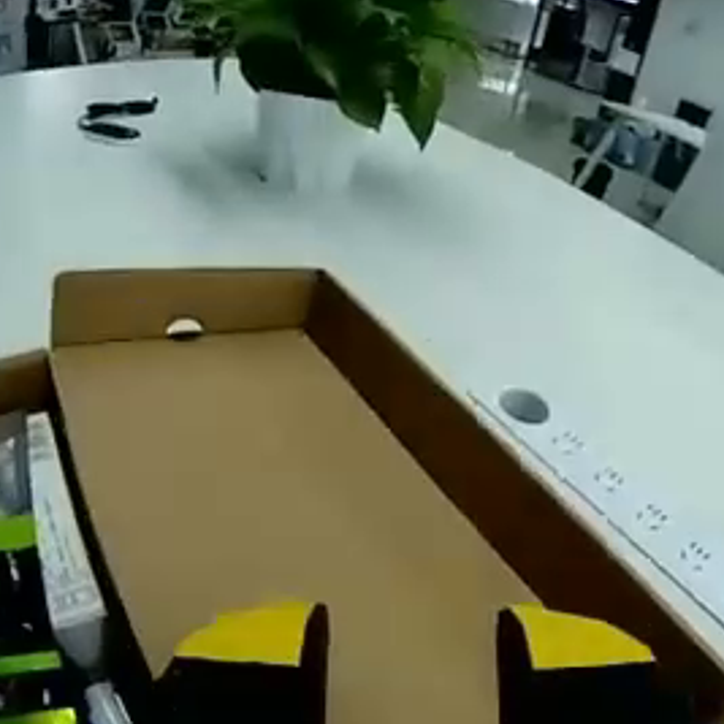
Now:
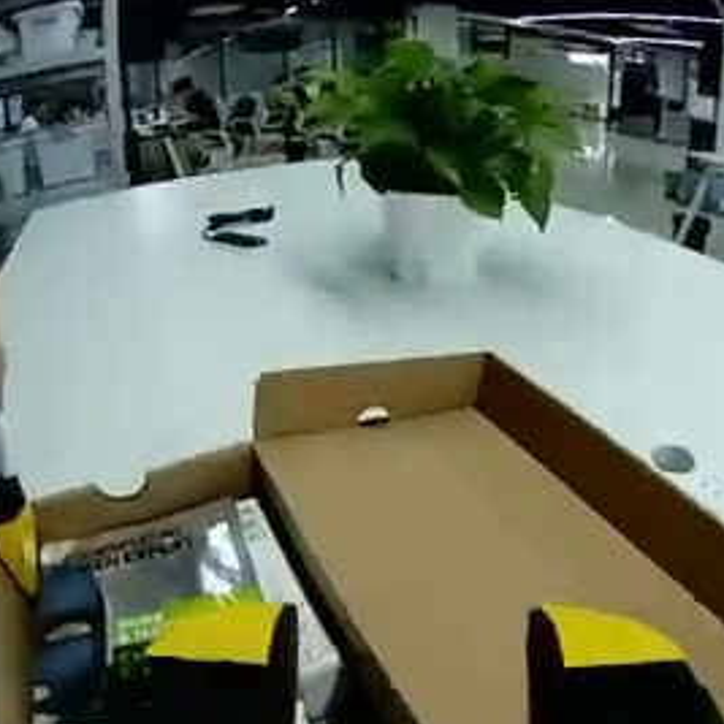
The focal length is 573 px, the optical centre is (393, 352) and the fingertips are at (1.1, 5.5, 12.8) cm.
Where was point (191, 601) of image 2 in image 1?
out of view
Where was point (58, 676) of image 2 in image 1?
out of view
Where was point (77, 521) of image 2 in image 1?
out of view
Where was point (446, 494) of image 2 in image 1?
[245, 426]
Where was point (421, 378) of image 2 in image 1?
[243, 291]
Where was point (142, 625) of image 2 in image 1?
out of view
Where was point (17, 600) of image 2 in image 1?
out of view
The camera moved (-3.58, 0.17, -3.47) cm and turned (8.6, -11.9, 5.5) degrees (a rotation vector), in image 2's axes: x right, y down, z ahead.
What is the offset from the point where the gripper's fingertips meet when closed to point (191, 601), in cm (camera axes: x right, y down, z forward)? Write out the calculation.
Same point in image 1: out of view, so can't triangulate
Depth: about 23.0 cm
Right of the camera: about -9.2 cm
Down from the camera: about 11.3 cm
Offset = (right, down, depth) - fingertips = (-9.2, 11.3, 23.0) - (1.1, 5.5, 12.8) = (-10.3, 5.8, 10.2) cm
Would closing now pinch that exact spot? no
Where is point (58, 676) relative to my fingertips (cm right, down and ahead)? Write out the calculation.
Same point in image 1: out of view, so can't triangulate
Depth: about 18.6 cm
Right of the camera: about -14.5 cm
Down from the camera: about 14.0 cm
Offset = (right, down, depth) - fingertips = (-14.5, 14.0, 18.6) - (1.1, 5.5, 12.8) = (-15.6, 8.5, 5.8) cm
Would closing now pinch that exact spot? no
